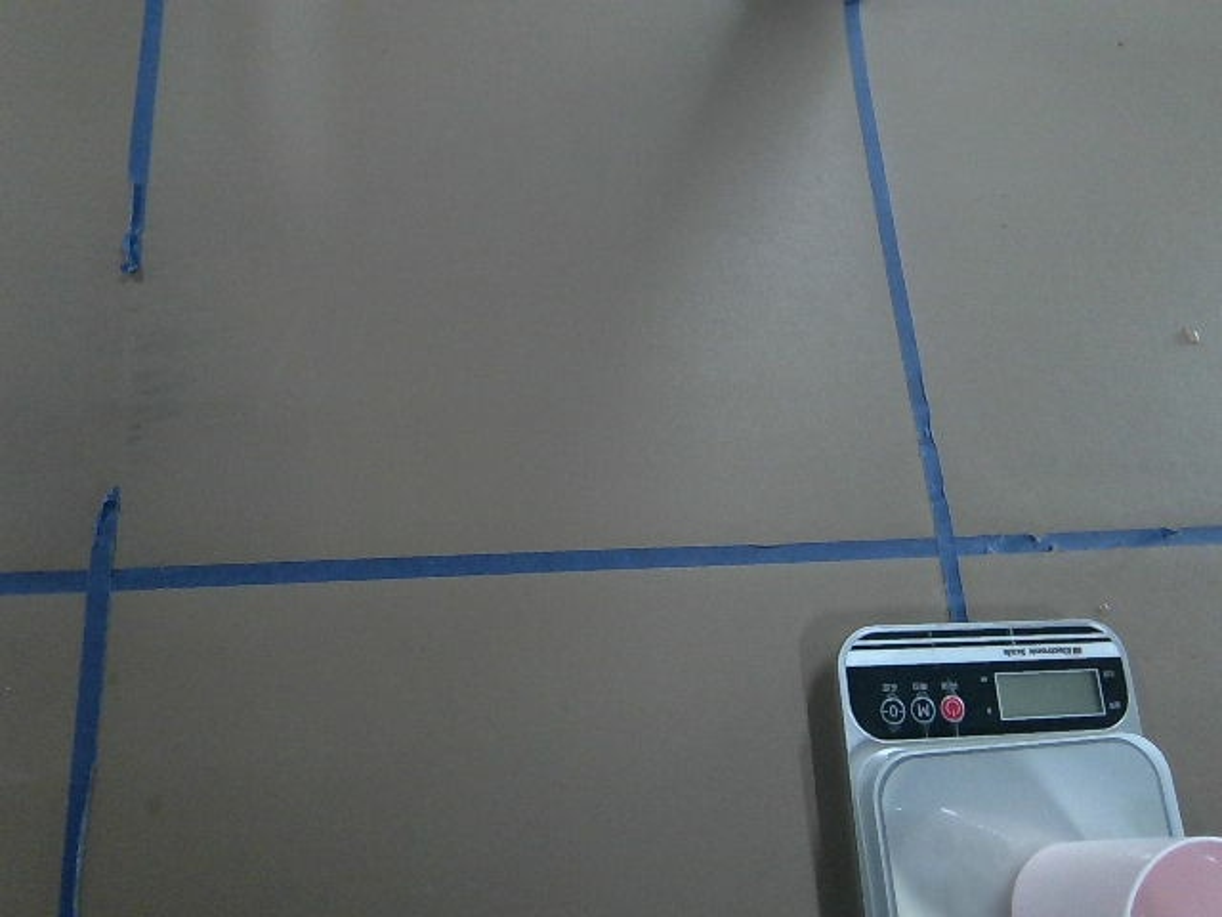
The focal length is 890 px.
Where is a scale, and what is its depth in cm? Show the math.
Pixel: (995, 744)
Endpoints: (851, 781), (1156, 747)
Size in pixels = sqrt((1156 - 851)^2 + (781 - 747)^2) = 307 px
Actual size ≈ 14.5 cm
Distance = focal length * actual size / size in pixels = 890 * 14.5 / 307 = 42.0 cm
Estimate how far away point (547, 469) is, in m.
0.434
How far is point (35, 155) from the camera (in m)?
0.439
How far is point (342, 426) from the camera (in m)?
0.425
